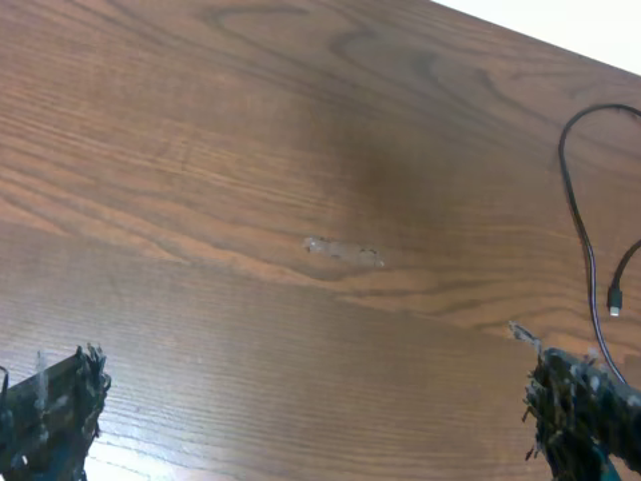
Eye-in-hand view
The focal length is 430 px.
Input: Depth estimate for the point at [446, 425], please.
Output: 16.4in.
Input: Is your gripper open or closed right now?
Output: The gripper is open, with its fingers wide apart.
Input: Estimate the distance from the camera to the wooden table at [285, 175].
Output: 16.5in.
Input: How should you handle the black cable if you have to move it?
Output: Grip it gently and lift it slowly, without yanking it or bending it sharply near the plug.
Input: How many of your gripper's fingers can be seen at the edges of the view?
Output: Two fingers
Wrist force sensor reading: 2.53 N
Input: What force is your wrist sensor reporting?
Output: 2.53 N
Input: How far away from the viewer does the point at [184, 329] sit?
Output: 14.9in.
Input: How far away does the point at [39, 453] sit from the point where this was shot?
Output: 3.1in.
